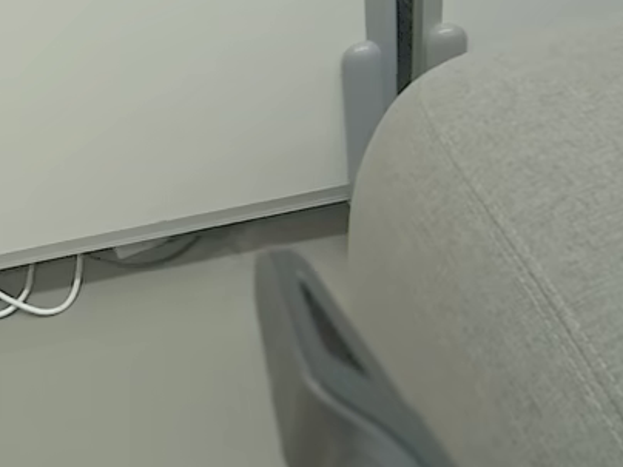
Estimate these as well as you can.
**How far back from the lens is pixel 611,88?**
~412mm.

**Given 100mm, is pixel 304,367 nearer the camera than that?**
Yes.

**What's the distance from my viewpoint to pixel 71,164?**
~753mm.

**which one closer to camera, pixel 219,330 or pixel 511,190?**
Pixel 511,190.

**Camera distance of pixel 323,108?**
~796mm.

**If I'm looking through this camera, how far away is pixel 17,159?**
~735mm.

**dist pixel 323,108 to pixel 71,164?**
~265mm.

